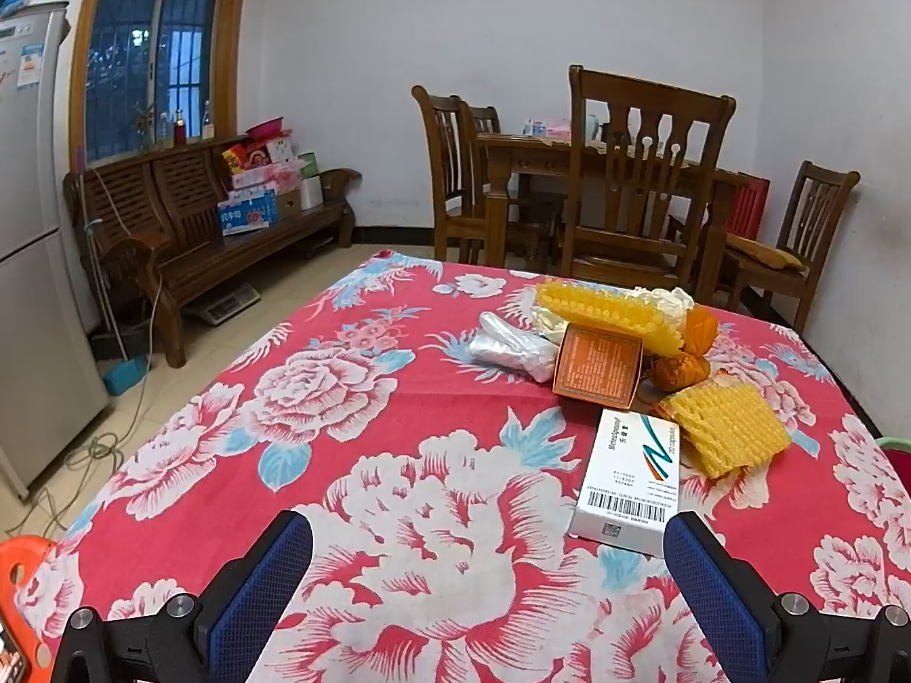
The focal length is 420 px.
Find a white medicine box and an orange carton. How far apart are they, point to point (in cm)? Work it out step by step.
White medicine box: pixel (627, 503), depth ≈ 18.5 cm
Orange carton: pixel (596, 362), depth ≈ 24.7 cm
Gap across the image ≈ 7.0 cm
Depth gap = 24.7 - 18.5 = 6.2 cm
Distance = √(gap across the image² + depth gap²) = √(7.0² + 6.2²) = 9.4 cm
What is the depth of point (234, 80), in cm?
178.5
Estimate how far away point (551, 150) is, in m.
1.047
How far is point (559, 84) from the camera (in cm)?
191.5
